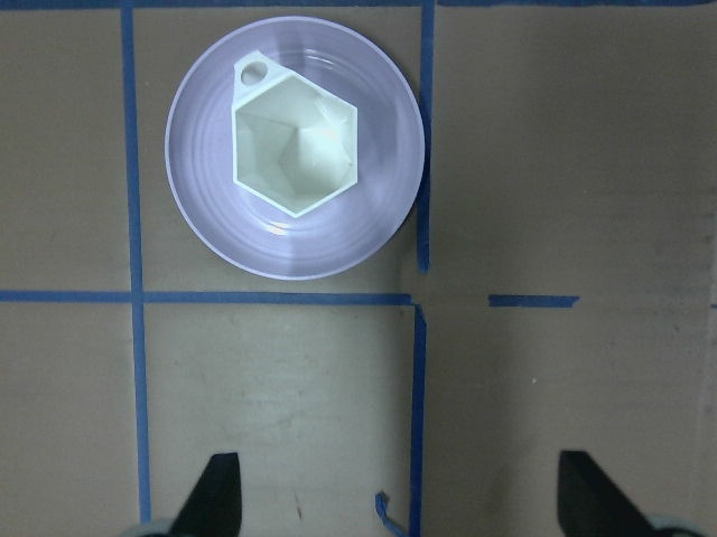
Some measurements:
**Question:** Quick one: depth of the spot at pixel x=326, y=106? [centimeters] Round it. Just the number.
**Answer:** 40

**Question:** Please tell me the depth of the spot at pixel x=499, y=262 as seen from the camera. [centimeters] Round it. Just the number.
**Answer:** 43

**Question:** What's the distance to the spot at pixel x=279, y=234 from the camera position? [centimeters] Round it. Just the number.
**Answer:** 42

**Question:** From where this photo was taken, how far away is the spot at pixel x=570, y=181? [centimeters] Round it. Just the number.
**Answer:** 42

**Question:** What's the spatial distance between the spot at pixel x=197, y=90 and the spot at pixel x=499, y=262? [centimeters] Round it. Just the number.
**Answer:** 28

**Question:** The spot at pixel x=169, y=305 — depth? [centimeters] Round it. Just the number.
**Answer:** 44

